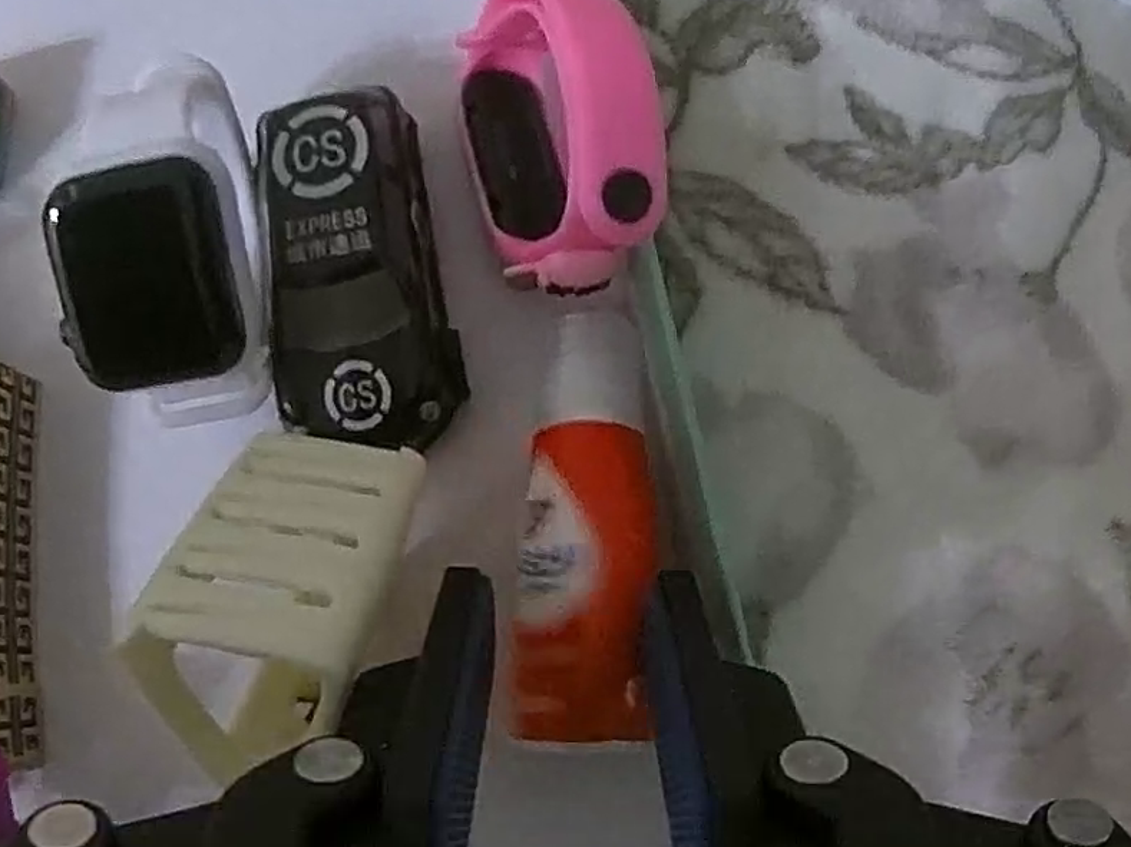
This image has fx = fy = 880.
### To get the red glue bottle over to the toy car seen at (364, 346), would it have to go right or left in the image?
left

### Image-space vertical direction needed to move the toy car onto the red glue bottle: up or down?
down

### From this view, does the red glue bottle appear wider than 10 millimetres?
yep

